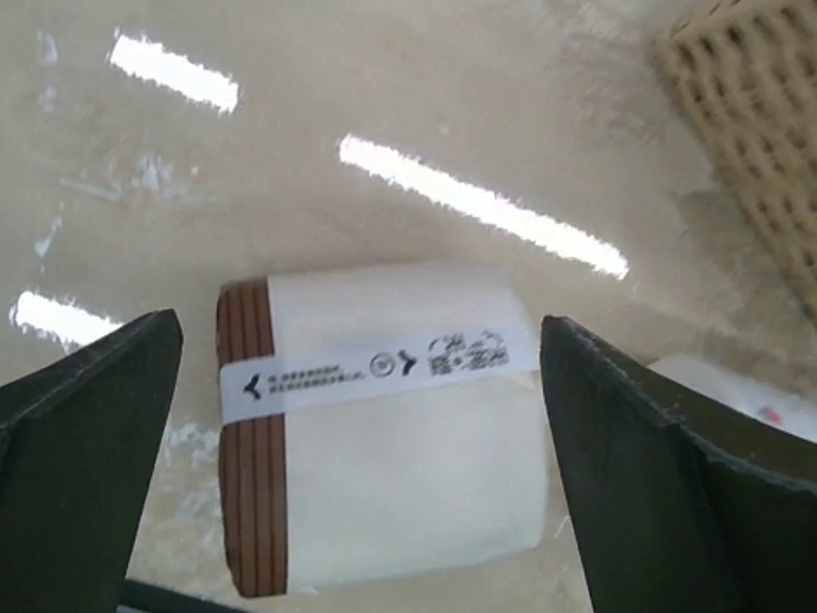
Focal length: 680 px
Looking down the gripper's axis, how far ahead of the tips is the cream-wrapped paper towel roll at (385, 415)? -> 2.0 cm.
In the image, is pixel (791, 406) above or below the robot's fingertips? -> Below.
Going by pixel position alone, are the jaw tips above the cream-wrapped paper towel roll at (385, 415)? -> Yes.
